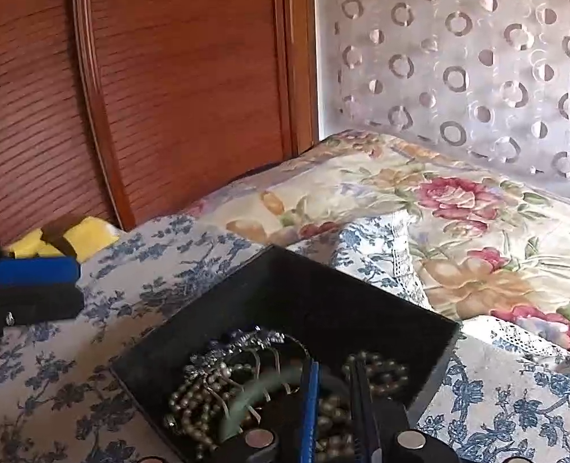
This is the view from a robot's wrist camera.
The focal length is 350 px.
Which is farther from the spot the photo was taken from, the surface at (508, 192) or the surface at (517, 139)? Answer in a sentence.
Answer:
That's the surface at (517, 139).
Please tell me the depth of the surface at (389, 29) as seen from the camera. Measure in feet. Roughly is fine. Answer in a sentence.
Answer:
The surface at (389, 29) sits about 6 ft away.
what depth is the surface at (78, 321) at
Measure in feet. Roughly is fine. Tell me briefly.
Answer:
Close to 1 ft.
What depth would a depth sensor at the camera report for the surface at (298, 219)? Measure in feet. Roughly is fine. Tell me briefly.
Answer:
Approximately 3 ft.
